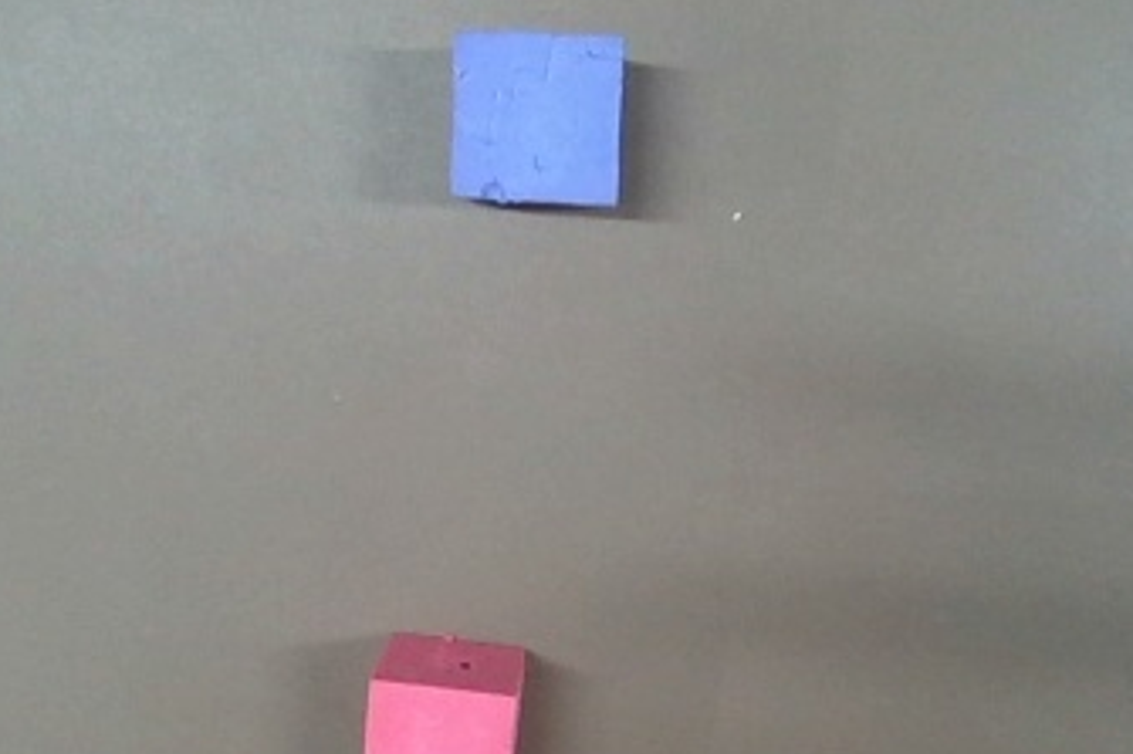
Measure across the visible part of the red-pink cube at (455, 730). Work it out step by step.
Real size ≈ 6.1 cm
Edges: (366, 721), (514, 737)
Size in pixels = sqrt((514 - 366)^2 + (737 - 721)^2) = 149 px
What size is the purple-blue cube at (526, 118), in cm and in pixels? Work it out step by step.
Real size ≈ 6.0 cm
Edges: (456, 116), (621, 121)
Size in pixels = sqrt((621 - 456)^2 + (121 - 116)^2) = 165 px
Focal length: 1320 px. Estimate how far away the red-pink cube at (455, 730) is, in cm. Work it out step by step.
Distance = focal length * real size / size in pixels = 1320 * 6.1 / 149 = 54.0 cm
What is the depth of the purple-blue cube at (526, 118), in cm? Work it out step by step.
Distance = focal length * real size / size in pixels = 1320 * 6.0 / 165 = 48.0 cm
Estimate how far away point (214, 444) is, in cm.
56.5
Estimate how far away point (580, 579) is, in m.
0.58
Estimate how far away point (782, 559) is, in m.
0.58
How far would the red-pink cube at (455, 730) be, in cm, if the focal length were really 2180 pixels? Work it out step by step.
Distance = focal length * real size / size in pixels = 2180 * 6.1 / 149 = 89.2 cm
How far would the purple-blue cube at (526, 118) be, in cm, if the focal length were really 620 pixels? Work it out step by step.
Distance = focal length * real size / size in pixels = 620 * 6.0 / 165 = 22.5 cm
